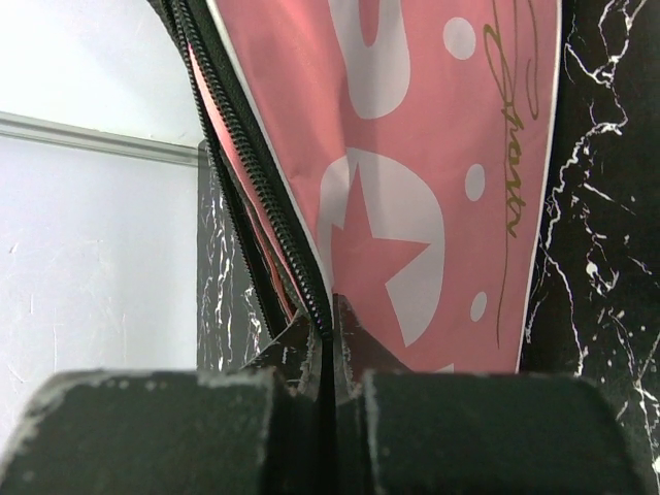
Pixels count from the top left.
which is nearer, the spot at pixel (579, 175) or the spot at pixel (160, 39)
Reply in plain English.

The spot at pixel (579, 175) is the nearer one.

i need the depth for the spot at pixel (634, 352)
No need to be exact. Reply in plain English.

8 in.

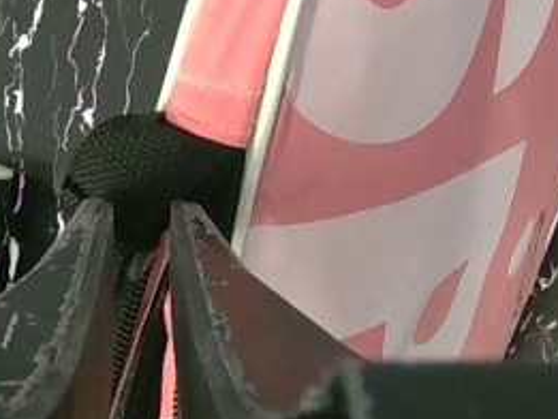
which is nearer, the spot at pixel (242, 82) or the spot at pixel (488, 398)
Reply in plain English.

The spot at pixel (488, 398) is the nearer one.

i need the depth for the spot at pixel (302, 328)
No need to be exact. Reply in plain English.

4 in.

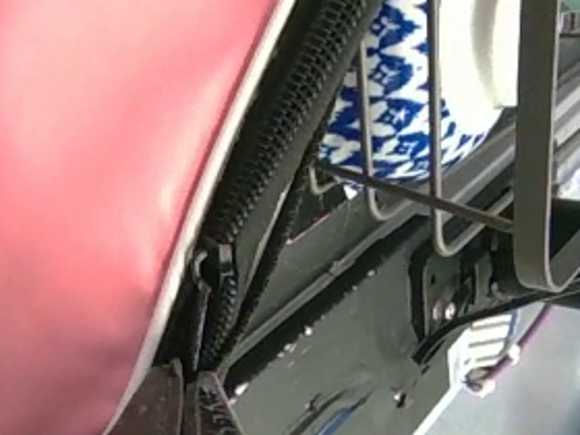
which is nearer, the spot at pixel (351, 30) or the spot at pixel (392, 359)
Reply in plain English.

The spot at pixel (351, 30) is the nearer one.

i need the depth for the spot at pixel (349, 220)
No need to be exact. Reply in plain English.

15 in.

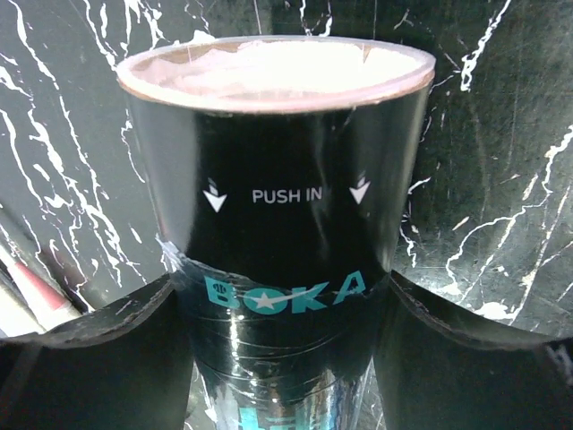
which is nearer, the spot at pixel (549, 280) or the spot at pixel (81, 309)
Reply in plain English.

The spot at pixel (549, 280) is the nearer one.

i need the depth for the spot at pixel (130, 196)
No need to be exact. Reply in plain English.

7 in.

